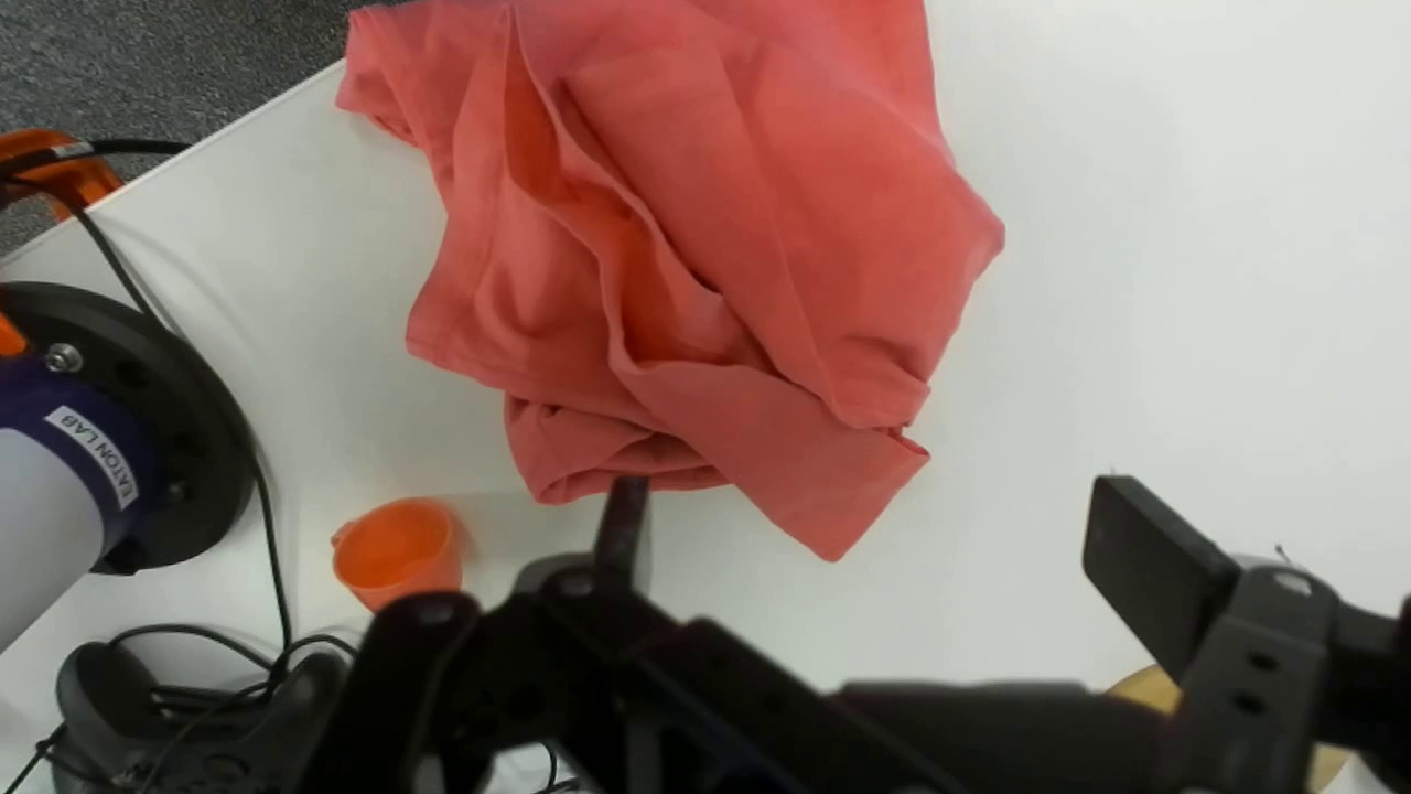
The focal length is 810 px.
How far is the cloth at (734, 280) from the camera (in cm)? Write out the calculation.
Physical size ~ 19.1 cm
Edge pixels: (428, 280), (973, 280)
Size in pixels = 973 - 428 = 545 px
Distance from the camera = focal length * physical size / size in pixels = 810 * 19.1 / 545 = 28.4 cm
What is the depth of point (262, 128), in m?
0.345
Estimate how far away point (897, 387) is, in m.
0.300
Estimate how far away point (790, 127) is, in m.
0.257
